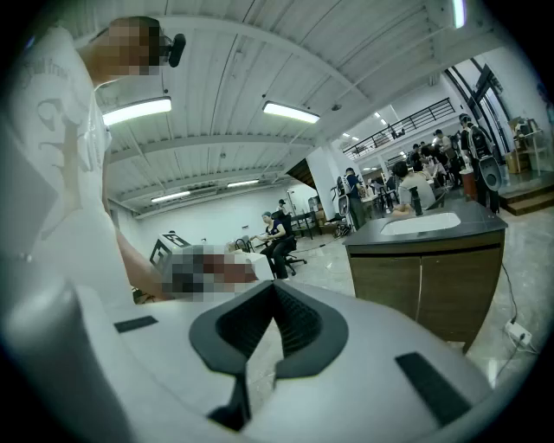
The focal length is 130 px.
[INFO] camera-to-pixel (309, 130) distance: 9.6 feet
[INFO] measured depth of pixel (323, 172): 12.7 feet
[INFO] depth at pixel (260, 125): 7.6 feet
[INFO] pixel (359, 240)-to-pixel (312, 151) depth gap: 10.7 feet
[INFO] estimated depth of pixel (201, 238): 14.0 feet
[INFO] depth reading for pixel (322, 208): 14.5 feet
